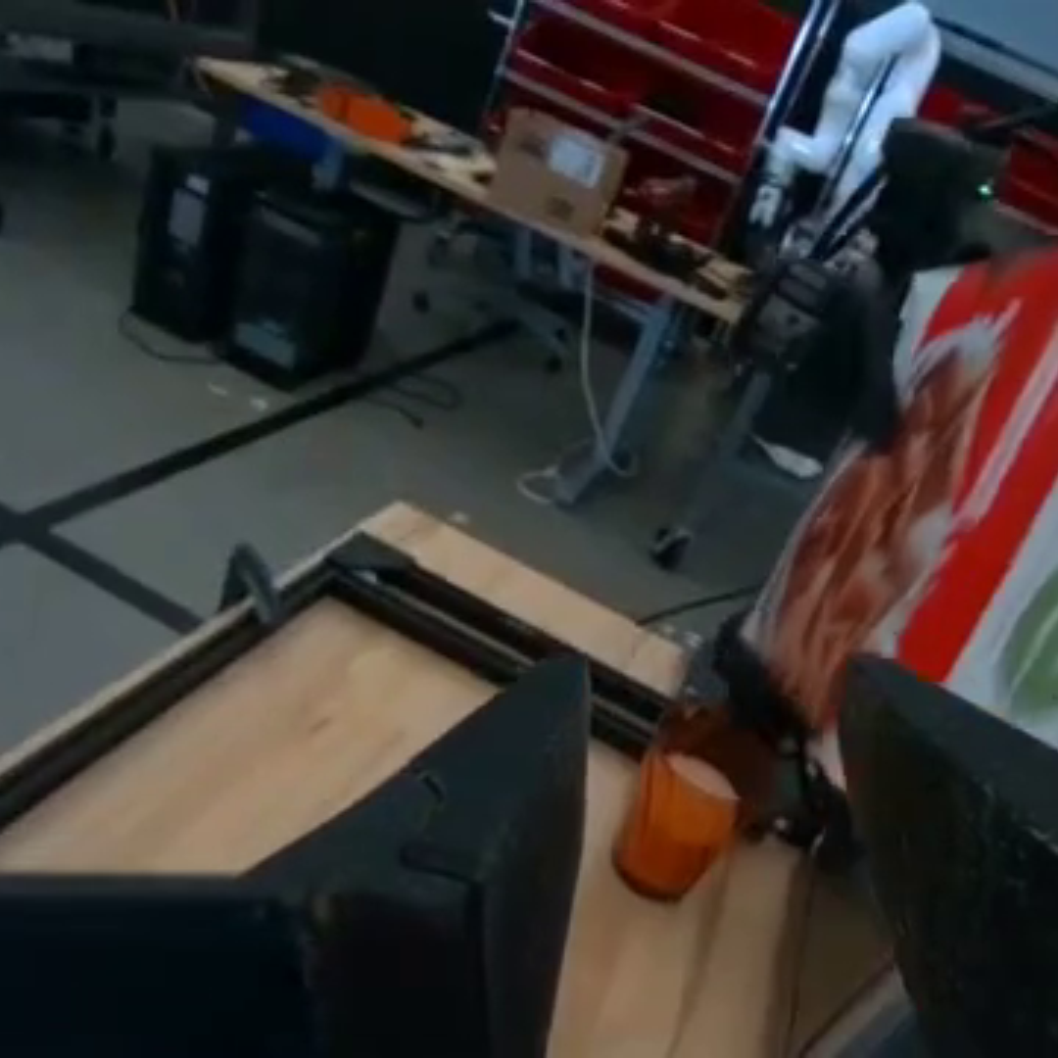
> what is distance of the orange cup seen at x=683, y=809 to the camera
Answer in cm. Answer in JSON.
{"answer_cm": 62.9}
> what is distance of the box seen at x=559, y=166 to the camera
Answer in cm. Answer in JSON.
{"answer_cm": 284.9}
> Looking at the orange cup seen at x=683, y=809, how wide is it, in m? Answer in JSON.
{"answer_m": 0.072}
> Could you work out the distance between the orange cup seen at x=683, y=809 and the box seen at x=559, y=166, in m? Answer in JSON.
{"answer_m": 2.585}
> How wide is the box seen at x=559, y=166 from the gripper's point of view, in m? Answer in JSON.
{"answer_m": 0.379}
